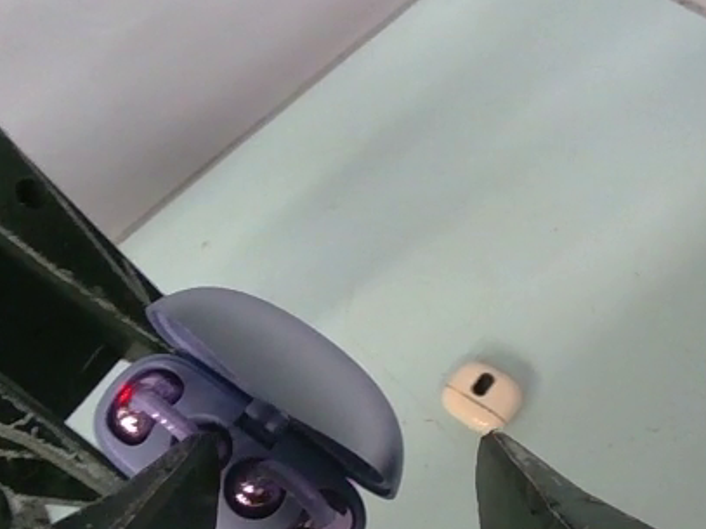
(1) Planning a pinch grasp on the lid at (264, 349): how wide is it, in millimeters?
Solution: 17 millimeters
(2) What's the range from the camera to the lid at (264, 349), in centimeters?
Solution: 14 centimeters
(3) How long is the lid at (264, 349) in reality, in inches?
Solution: 2 inches
